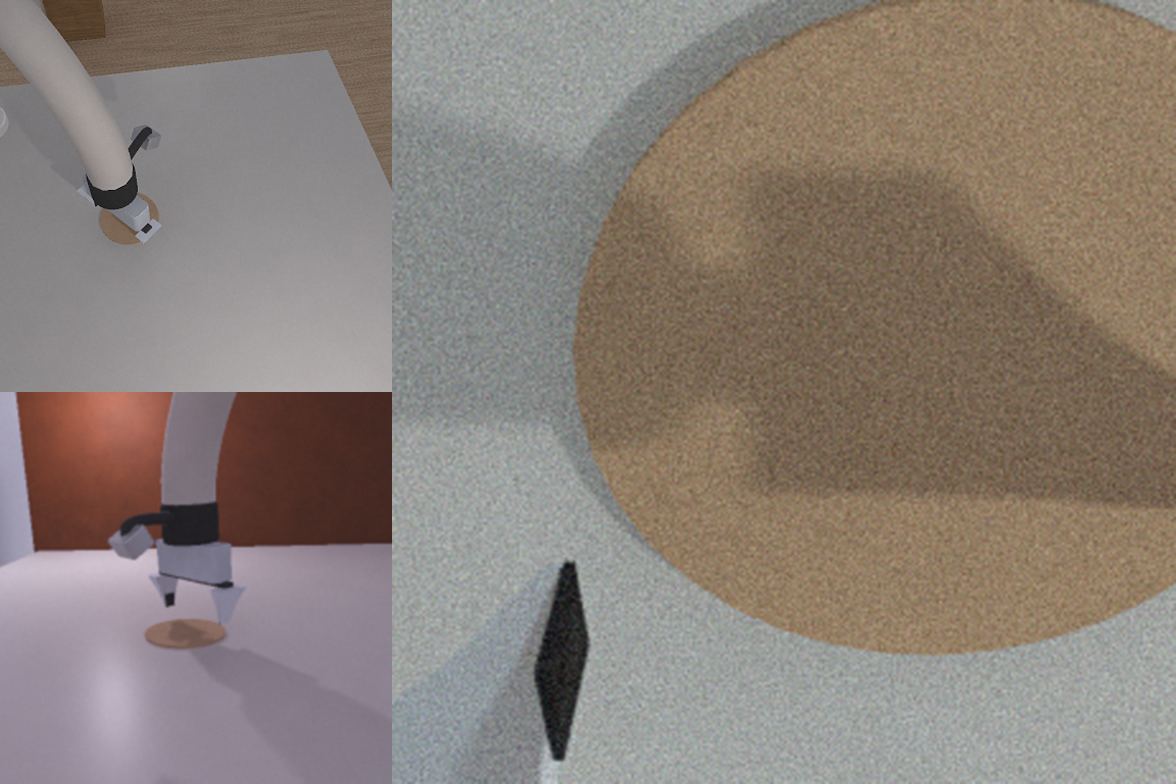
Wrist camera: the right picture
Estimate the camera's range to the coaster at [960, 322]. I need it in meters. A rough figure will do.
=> 0.13 m.
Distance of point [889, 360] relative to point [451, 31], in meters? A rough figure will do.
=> 0.07 m.
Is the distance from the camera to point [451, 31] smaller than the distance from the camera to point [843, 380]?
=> Yes.
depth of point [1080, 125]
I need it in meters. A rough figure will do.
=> 0.11 m.
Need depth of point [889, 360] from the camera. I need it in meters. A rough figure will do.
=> 0.13 m.
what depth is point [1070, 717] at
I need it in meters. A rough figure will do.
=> 0.17 m.
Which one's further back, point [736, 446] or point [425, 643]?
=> Point [425, 643].
